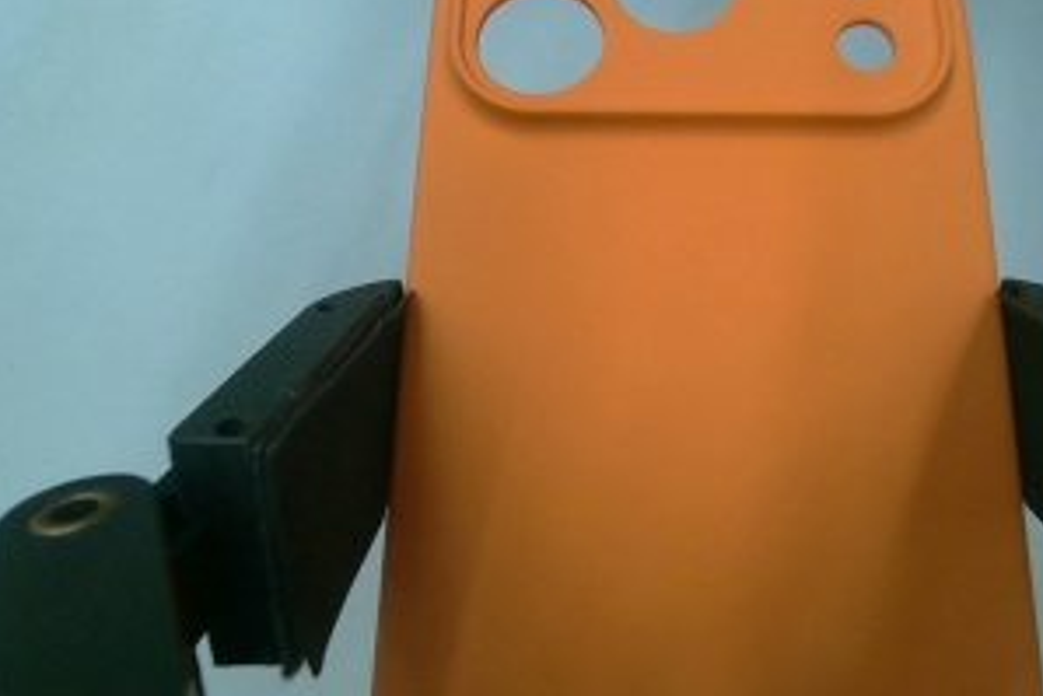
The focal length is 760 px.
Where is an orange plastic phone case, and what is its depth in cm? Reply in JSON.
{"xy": [705, 512], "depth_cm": 8.0}
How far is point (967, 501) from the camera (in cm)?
8.1
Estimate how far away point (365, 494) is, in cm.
7.8
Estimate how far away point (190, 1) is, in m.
0.283
